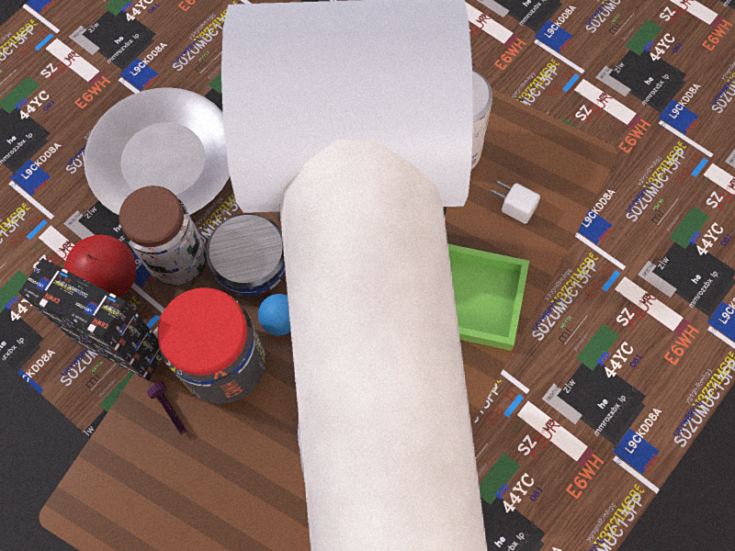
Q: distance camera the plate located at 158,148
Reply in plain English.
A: Depth: 1015 mm.
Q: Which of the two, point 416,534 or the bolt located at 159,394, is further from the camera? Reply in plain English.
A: The bolt located at 159,394, I'd say.
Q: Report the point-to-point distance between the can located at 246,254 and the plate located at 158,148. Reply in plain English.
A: They're about 185 mm apart.
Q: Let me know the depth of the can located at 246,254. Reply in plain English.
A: About 933 mm.
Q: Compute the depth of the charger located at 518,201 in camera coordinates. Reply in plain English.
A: Somewhere near 953 mm.
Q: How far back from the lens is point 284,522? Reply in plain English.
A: Approximately 872 mm.
